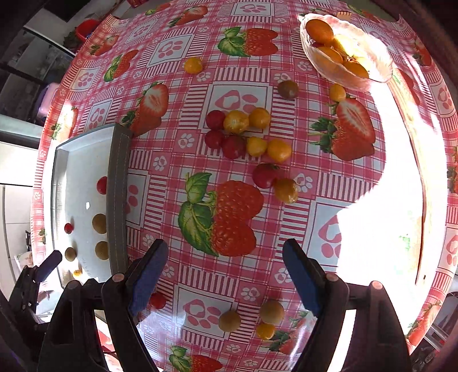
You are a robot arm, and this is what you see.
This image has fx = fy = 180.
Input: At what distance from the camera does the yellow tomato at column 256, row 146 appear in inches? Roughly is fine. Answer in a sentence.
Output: Its depth is about 6 in.
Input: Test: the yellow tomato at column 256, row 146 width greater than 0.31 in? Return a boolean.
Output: True
